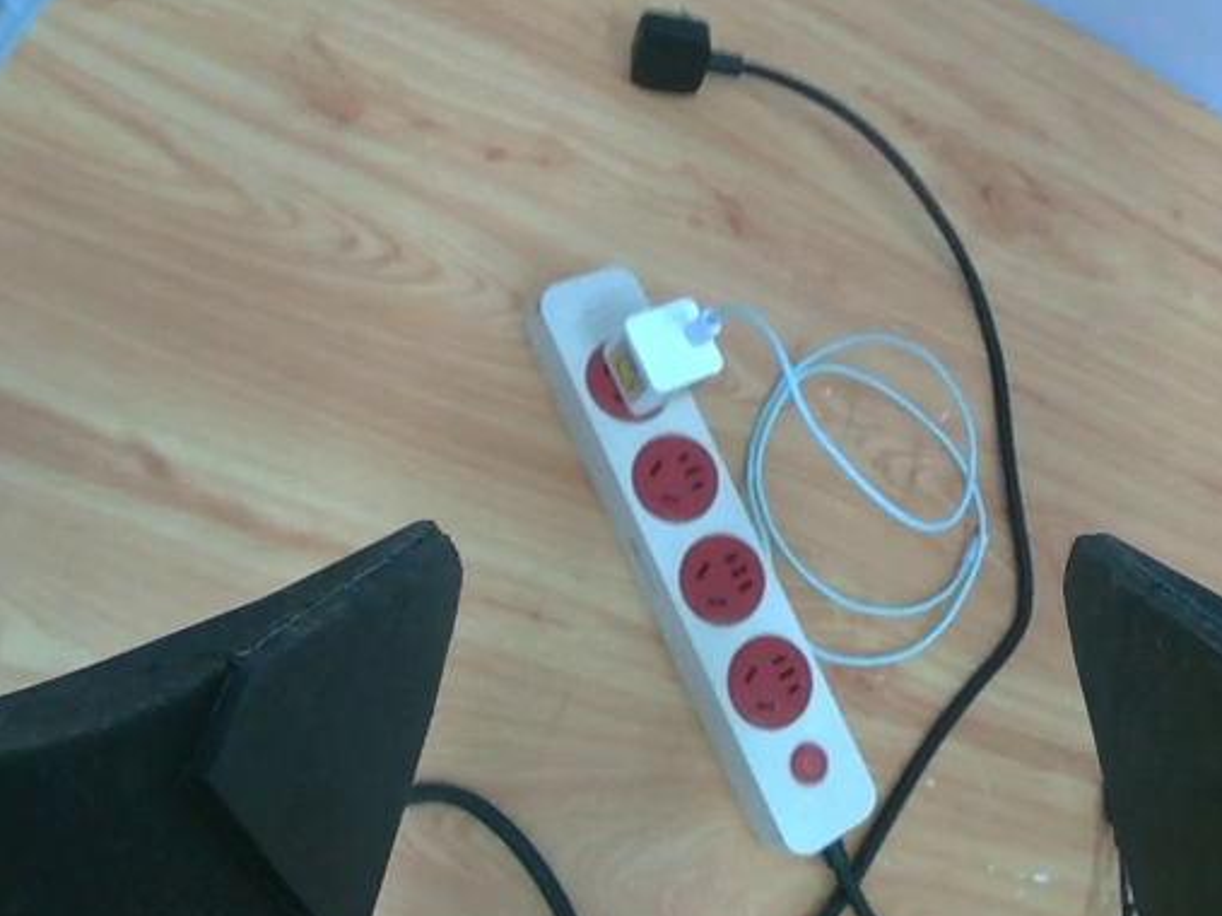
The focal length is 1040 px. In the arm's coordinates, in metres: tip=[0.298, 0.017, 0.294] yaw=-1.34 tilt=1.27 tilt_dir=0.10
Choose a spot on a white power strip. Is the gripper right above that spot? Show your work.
White power strip: at (738, 644)
Spot straight below the gripper: (469, 708)
Error right in the image ≈ 0.098 m
Error up in the image ≈ 0.028 m
Image right, in the arm's axes = (cos(yaw), sin(yaw)) = (cos(-1.34), sin(-1.34)) = (0.229, -0.973)
Image up, in the arm's axes = (-sin(yaw), cos(yaw)) = (0.973, 0.229)
Move = error right × image right + error up × image up = 0.098 × (0.229, -0.973) + 0.028 × (0.973, 0.229) = (0.050, -0.089) m
Goal = tip + move = (0.298, 0.017) + (0.050, -0.089) = (0.348, -0.072) m
Length of the move = √(0.050² + (-0.089)²) = 0.102 m
Lined up (within 0.02 m)? 0.102 ≥ 0.02, so no
